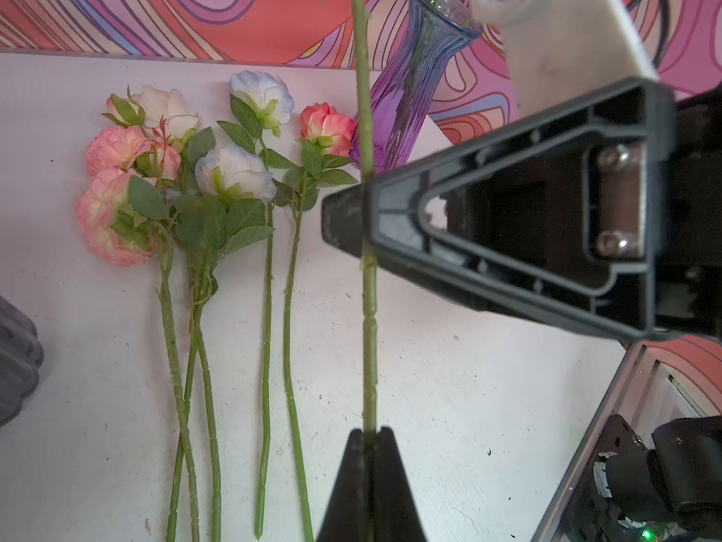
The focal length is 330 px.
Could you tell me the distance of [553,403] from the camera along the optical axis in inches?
17.17

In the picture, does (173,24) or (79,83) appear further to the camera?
(173,24)

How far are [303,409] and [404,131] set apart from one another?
37.3 centimetres

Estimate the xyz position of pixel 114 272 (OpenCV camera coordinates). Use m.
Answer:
(-0.223, 0.001, 0.303)

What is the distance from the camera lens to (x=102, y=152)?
291mm

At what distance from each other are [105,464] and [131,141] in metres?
0.251

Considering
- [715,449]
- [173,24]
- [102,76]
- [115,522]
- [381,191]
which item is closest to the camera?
[381,191]

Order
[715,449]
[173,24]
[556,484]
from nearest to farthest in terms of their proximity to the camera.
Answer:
1. [715,449]
2. [556,484]
3. [173,24]

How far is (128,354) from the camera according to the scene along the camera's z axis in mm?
275

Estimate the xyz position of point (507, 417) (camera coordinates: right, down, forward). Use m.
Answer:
(0.175, 0.163, 0.396)

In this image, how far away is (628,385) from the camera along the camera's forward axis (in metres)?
0.516

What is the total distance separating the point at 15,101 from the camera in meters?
0.348

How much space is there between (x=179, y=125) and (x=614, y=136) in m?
0.404

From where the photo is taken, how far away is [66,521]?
217mm

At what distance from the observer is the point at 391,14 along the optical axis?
67.6 centimetres

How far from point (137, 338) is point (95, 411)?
56mm

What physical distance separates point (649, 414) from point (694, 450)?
0.250 m

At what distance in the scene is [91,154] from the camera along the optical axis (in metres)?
0.293

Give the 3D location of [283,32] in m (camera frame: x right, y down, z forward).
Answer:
(-0.136, -0.394, 0.577)

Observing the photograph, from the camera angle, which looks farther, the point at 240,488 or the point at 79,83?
the point at 79,83

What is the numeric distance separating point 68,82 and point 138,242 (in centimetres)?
25.1

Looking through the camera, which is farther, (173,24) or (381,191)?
(173,24)

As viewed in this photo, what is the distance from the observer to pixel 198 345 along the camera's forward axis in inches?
11.64
